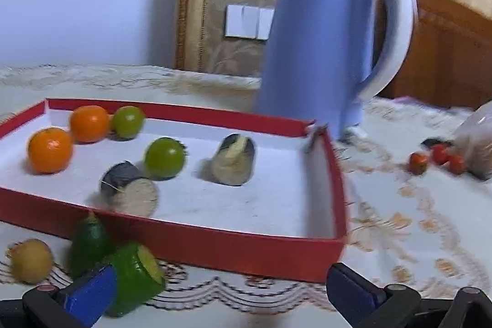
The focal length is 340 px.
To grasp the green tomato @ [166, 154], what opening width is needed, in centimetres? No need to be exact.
About 3 cm.

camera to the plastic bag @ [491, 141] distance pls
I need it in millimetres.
About 320 mm.

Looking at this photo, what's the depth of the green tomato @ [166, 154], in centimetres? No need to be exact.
About 28 cm.

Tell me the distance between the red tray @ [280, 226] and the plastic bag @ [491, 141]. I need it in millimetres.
About 307 mm.

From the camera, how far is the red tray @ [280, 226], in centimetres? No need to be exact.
About 25 cm.

